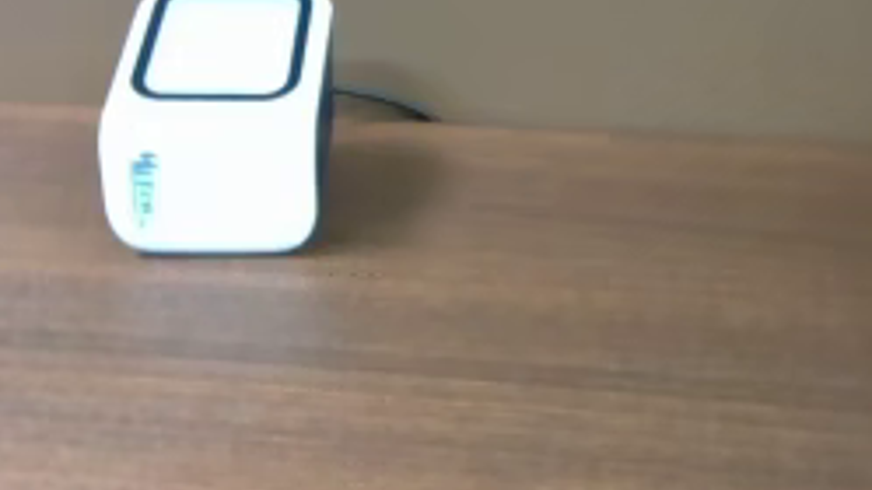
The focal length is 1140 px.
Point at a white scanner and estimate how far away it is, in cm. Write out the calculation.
Pixel: (215, 106)
Endpoints: (103, 115), (327, 115)
Size in pixels = 327 − 103 = 224 px
Real size ≈ 9.3 cm
Depth = focal length × real size / size in pixels = 1140 × 9.3 / 224 = 47.3 cm
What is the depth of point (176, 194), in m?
0.478
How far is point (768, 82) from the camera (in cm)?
62.2
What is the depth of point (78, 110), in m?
0.625
